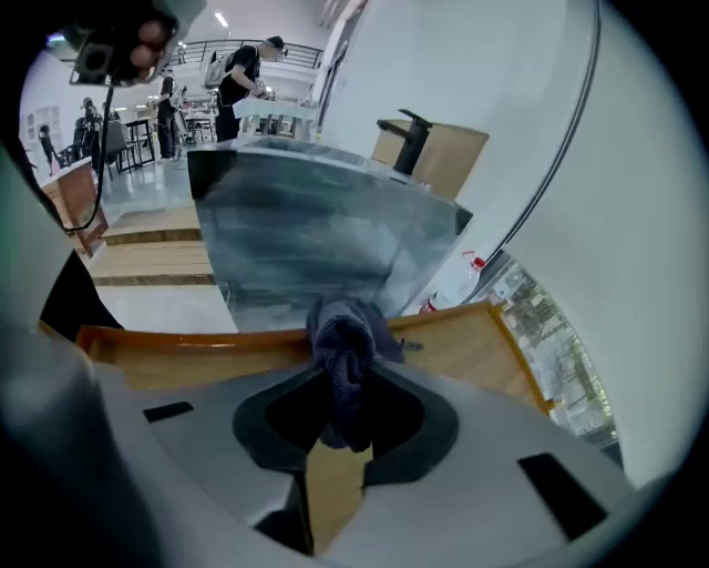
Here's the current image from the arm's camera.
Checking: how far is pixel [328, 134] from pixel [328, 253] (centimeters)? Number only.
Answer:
191.2
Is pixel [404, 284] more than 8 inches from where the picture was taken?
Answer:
Yes
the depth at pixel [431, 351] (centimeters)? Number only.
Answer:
19.5
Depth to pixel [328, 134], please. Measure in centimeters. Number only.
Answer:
145.9
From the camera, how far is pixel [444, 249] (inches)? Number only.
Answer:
15.0
